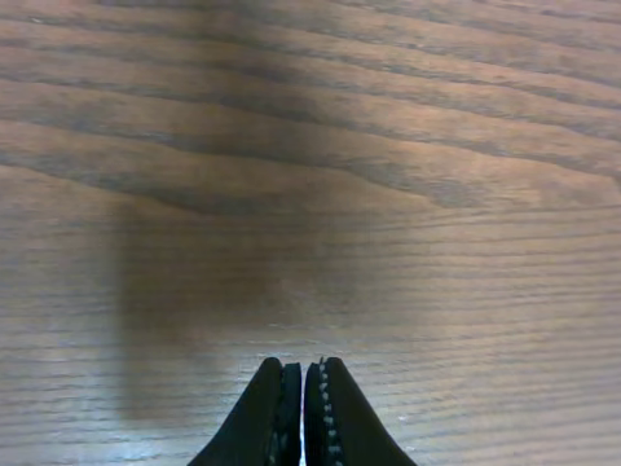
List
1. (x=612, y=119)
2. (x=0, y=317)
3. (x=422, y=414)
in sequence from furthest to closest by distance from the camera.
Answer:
(x=612, y=119), (x=422, y=414), (x=0, y=317)

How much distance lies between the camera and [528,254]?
0.160 meters

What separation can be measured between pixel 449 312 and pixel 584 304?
0.186 ft

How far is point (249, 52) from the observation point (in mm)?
145

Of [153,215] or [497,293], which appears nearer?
[153,215]

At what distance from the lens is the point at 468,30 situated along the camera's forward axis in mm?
162

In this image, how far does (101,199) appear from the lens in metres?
0.132

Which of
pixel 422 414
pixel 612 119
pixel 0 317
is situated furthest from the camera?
pixel 612 119

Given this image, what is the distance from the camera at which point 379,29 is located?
15.5 centimetres

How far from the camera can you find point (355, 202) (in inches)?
5.84

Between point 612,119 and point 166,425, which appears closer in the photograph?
point 166,425

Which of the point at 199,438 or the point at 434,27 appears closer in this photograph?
the point at 199,438

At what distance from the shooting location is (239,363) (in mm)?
137

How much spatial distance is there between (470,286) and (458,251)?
0.013 metres

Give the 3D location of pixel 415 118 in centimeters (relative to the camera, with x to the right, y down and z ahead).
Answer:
(3.9, -4.2, 15.5)

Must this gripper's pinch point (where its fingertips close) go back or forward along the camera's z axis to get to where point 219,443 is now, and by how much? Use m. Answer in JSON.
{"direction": "back", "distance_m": 0.036}

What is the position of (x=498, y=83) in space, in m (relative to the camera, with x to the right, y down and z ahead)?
(0.073, -0.058, 0.163)

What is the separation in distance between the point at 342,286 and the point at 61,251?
3.58 inches

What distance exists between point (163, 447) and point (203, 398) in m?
0.019

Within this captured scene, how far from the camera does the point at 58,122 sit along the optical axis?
0.131 meters

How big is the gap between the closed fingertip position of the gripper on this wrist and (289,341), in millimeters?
46

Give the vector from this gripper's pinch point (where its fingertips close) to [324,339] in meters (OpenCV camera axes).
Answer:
(0.007, 0.002, 0.047)

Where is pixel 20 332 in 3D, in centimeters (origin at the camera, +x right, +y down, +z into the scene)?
(-8.9, 3.0, 12.5)

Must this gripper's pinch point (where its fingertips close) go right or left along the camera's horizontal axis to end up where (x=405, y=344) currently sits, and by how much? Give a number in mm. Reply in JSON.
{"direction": "right", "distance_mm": 36}

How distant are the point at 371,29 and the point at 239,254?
0.312ft

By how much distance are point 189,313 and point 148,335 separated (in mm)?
14

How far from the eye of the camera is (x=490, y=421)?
0.499 feet
